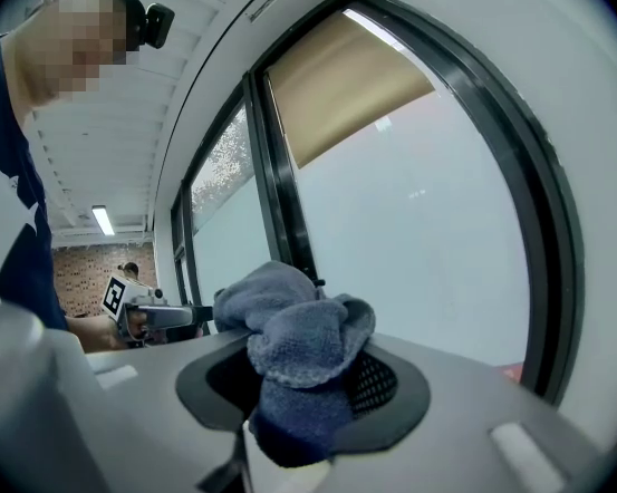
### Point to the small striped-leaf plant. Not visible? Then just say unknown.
unknown

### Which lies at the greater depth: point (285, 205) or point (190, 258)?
Point (190, 258)

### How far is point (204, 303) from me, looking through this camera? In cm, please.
About 163.7 centimetres

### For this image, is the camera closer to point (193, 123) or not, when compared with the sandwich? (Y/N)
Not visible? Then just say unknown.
unknown

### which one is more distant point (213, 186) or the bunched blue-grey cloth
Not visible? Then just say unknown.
Point (213, 186)

